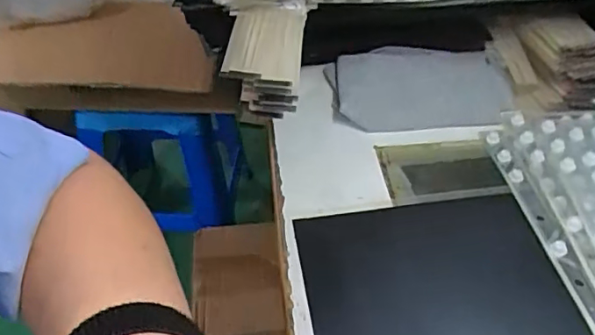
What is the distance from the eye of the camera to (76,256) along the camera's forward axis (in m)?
0.288

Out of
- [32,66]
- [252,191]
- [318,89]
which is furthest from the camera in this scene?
[252,191]

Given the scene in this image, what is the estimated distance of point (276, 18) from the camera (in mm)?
459

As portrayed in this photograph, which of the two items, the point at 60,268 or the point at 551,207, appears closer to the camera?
the point at 60,268

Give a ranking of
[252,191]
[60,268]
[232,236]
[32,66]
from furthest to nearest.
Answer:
1. [252,191]
2. [232,236]
3. [32,66]
4. [60,268]

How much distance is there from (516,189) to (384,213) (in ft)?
0.345

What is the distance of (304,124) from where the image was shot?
18.54 inches

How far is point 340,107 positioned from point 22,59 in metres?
0.778

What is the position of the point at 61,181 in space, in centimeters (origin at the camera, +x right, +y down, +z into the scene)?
(-13.2, 0.8, 31.1)

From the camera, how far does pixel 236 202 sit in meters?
1.699

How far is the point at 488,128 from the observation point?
475 millimetres

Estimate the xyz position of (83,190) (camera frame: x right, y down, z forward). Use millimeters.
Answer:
(-120, 13, 311)

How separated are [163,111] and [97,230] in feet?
2.733

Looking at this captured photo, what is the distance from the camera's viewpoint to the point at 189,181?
5.276 feet

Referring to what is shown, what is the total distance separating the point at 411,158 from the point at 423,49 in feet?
0.459

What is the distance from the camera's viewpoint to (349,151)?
18.78 inches

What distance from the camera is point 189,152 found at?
162.4cm

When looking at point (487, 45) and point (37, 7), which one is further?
point (37, 7)

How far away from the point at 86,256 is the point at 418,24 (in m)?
0.352

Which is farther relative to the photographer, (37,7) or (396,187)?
(37,7)

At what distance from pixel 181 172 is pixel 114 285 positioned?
132.7cm

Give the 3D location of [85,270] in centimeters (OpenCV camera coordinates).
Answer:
(-11.0, 5.3, 28.7)

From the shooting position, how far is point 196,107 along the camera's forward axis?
1.079m
